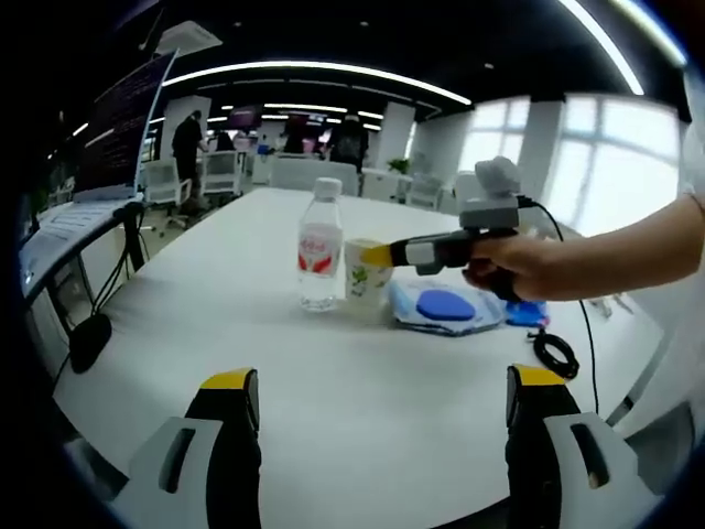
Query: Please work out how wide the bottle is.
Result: 5.3 cm
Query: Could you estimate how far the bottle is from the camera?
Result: 26.2 cm
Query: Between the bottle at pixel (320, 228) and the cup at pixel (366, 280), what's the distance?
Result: 9.1 cm
